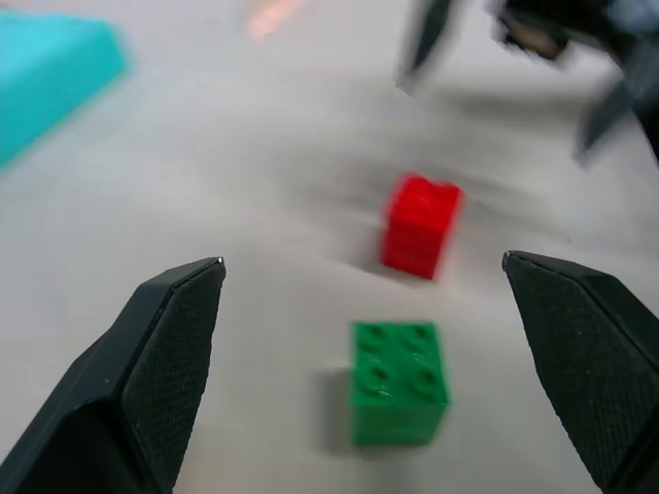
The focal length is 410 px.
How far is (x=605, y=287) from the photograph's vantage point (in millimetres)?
72

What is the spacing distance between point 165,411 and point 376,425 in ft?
0.275

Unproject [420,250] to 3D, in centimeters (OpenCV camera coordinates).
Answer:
(4.2, 0.1, 18.7)

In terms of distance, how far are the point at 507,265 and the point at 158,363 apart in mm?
83

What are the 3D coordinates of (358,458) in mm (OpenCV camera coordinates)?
(10, 72, 138)

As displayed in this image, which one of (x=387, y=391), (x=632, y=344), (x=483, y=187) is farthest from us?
(x=483, y=187)

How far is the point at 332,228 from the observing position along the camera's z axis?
0.712 feet

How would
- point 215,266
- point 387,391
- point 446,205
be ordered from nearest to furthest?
point 215,266 < point 387,391 < point 446,205

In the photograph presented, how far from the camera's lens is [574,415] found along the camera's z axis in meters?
0.074

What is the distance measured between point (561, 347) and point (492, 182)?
7.18 inches

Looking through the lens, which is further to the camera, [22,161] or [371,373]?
[22,161]

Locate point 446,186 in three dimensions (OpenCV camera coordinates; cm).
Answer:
(5.5, -2.9, 19.1)

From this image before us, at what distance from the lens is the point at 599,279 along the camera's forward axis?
0.241 feet

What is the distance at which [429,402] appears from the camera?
4.79 inches

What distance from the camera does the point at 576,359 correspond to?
0.074 m

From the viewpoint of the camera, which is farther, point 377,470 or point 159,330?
point 377,470

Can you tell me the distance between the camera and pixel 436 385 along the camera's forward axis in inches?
4.85

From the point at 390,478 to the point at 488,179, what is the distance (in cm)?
18.0

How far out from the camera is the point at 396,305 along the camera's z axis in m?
0.182

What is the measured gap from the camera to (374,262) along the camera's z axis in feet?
0.661

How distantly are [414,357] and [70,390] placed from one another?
0.099 metres

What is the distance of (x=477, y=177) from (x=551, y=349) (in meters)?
0.182

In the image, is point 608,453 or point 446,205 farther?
point 446,205
